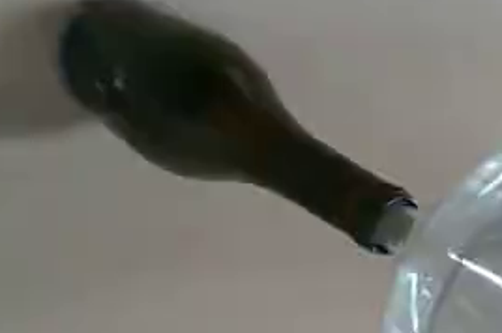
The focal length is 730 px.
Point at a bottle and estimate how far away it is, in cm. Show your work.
Location: (175, 86)
Edges: (213, 178), (263, 72)
Size in pixels = √((263 − 213)² + (178 − 72)²) = 117 px
Physical size ≈ 6.2 cm
Depth = focal length × physical size / size in pixels = 730 × 6.2 / 117 = 38.7 cm
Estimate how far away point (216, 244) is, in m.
0.62
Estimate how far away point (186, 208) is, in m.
0.59
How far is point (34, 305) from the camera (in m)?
0.54
